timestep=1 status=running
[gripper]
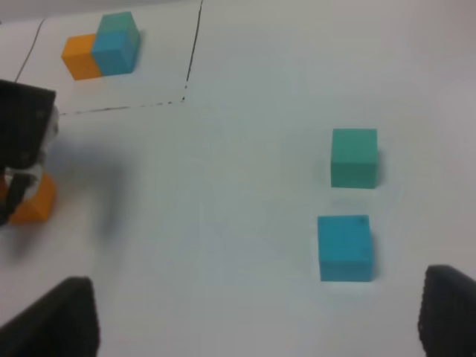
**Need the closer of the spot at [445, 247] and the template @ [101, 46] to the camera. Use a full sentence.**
In the depth comparison of the spot at [445, 247] and the template @ [101, 46], the closer one is the spot at [445, 247].

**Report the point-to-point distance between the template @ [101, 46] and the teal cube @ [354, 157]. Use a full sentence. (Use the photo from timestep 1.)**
The teal cube @ [354, 157] lies at a distance from the template @ [101, 46] of about 0.345m.

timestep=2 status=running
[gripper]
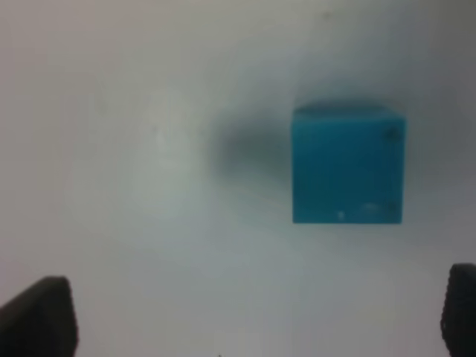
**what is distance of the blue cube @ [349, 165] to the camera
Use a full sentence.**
The blue cube @ [349, 165] appears at a camera distance of 0.165m.

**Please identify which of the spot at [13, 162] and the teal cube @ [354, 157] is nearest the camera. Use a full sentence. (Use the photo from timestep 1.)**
Between the spot at [13, 162] and the teal cube @ [354, 157], the one that comes first in depth is the spot at [13, 162].

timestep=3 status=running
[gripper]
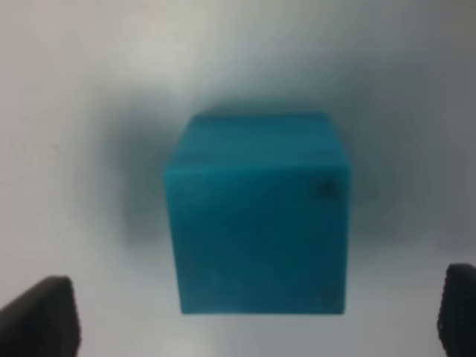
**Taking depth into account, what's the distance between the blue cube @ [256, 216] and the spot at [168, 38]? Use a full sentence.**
distance from the blue cube @ [256, 216] to the spot at [168, 38] is roughly 0.053m

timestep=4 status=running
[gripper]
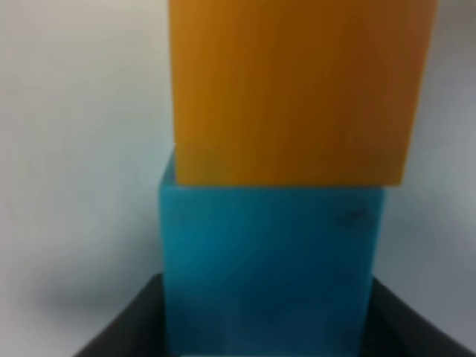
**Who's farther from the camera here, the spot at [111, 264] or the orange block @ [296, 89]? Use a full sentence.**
Of the pair the spot at [111, 264] and the orange block @ [296, 89], the one farther out is the spot at [111, 264].

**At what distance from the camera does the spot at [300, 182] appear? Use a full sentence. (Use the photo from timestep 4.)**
In camera coordinates, the spot at [300, 182] has a depth of 0.085m.

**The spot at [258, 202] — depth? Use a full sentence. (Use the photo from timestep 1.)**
By my estimate, the spot at [258, 202] is 0.430m from the camera.

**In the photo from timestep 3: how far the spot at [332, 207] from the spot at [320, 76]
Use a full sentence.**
A straight line from the spot at [332, 207] to the spot at [320, 76] would be 0.040m long.

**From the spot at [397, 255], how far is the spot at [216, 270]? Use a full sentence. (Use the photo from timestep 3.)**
From the spot at [397, 255] to the spot at [216, 270] it is 0.063m.

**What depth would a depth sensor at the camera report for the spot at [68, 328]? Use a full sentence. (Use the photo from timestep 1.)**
The depth at the spot at [68, 328] is 0.102m.

